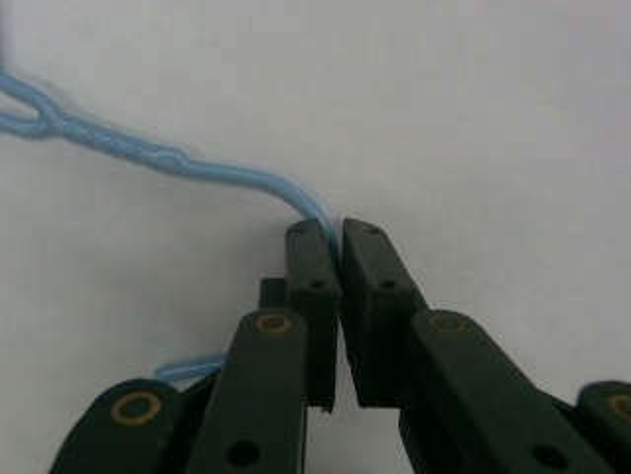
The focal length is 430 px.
(1) What's the depth of the spot at pixel x=186, y=346 in this frame, in inches?
Solution: About 4.3 in
(2) The spot at pixel x=369, y=269 or the spot at pixel x=8, y=421, which one's closer?
Solution: The spot at pixel x=369, y=269
(3) Range to the spot at pixel x=395, y=97, in inches?
Solution: About 4.2 in
(4) Depth estimate for the spot at pixel x=332, y=447, please. I need it in inches.
Solution: About 4.5 in
